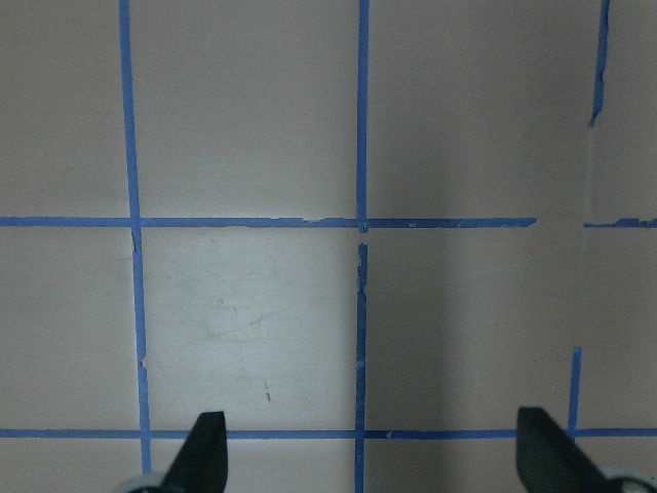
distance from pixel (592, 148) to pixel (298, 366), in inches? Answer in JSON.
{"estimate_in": 15.4}
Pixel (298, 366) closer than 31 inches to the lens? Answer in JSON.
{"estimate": true}
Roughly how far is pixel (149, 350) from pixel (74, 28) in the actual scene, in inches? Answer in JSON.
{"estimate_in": 13.4}
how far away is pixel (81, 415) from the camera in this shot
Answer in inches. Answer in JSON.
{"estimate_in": 20.8}
